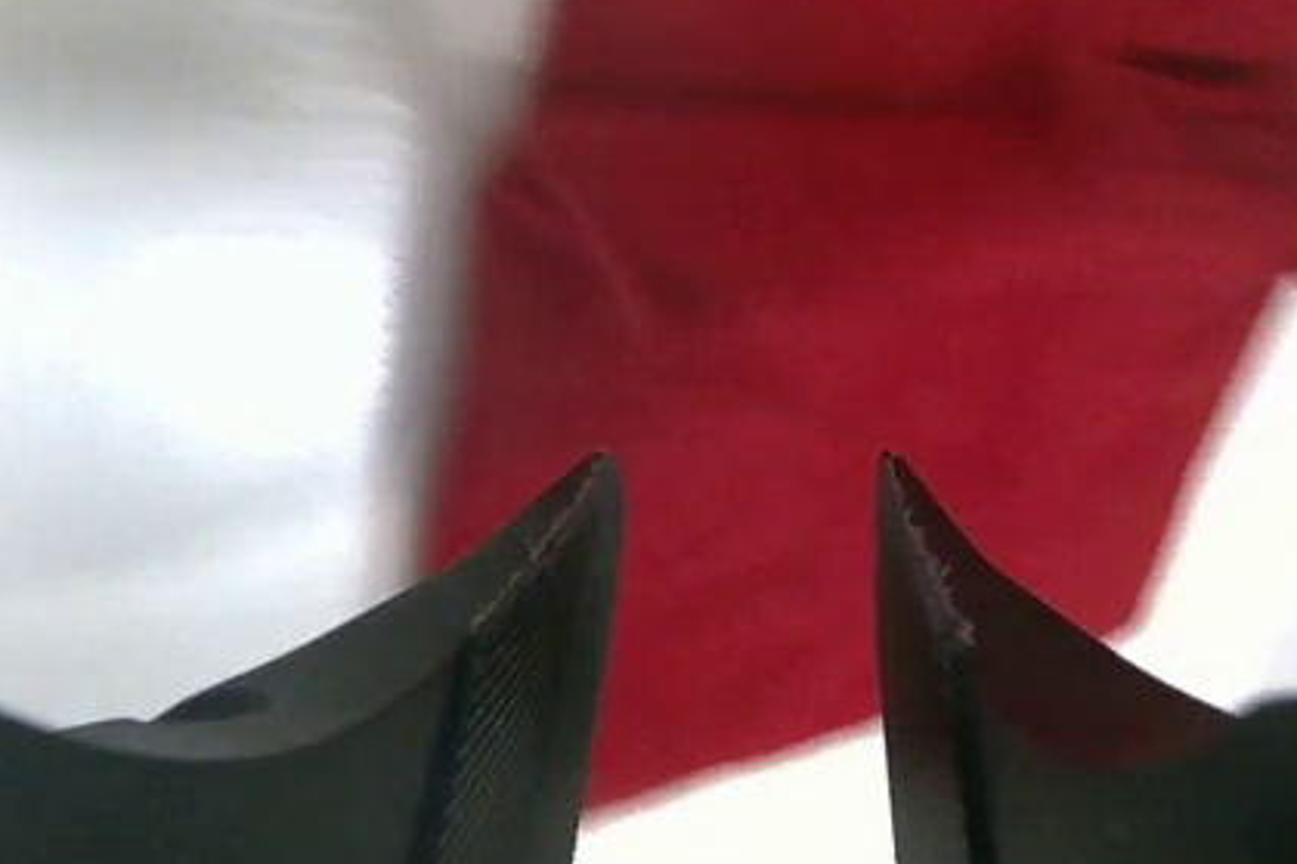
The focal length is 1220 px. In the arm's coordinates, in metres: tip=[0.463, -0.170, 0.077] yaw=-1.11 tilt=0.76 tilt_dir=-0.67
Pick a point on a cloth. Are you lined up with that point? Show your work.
Cloth: pixel (930, 150)
Where the gripper would land, going straight down: (479, 268)
Error right in the picture ≈ 0.098 m
Error up in the picture ≈ -0.007 m, after correcting for the viewing angle (in raw pixels, the point is above the landing spot)
Picture right, in the arm's axes = (cos(yaw), sin(yaw)) = (cos(-1.11), sin(-1.11)) = (0.445, -0.896)
Picture up, in the arm's axes = (-sin(yaw), cos(yaw)) = (0.896, 0.445)
Move = error right × picture right + error up × picture up = 0.098 × (0.445, -0.896) + (-0.007) × (0.896, 0.445) = (0.037, -0.091) m
Target = tip + move = (0.463, -0.170) + (0.037, -0.091) = (0.500, -0.261) m
Length of the move = √(0.037² + (-0.091)²) = 0.098 m
Lined up (within 0.02 m)? 0.098 ≥ 0.02, so no
